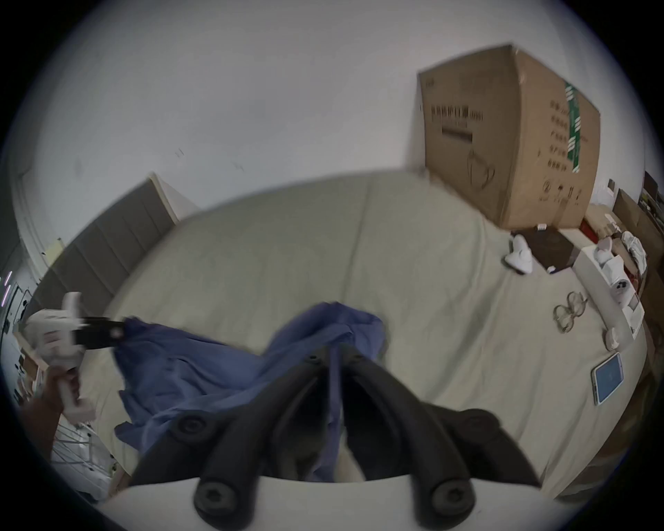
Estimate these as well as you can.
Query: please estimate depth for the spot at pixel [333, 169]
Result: 88.2 cm.
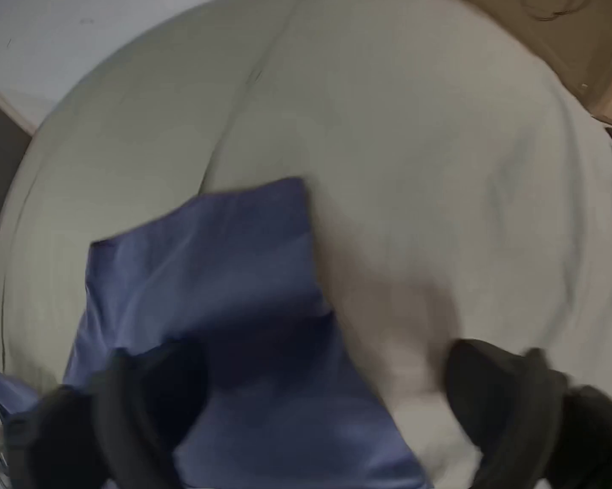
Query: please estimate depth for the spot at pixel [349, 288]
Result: 9.8 cm.
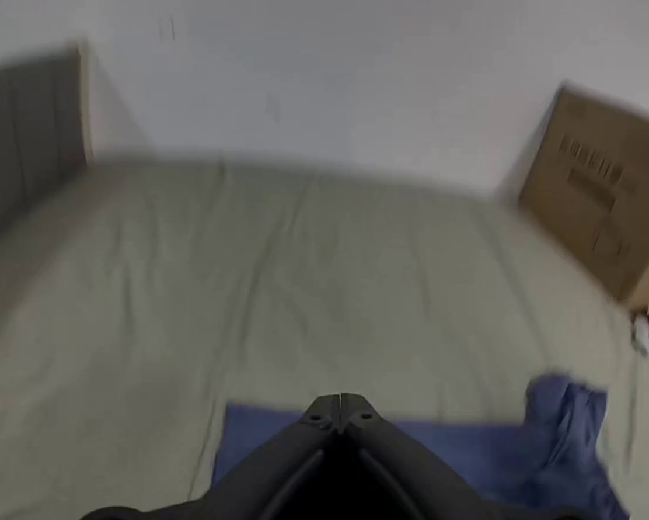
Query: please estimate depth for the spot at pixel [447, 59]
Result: 81.7 cm.
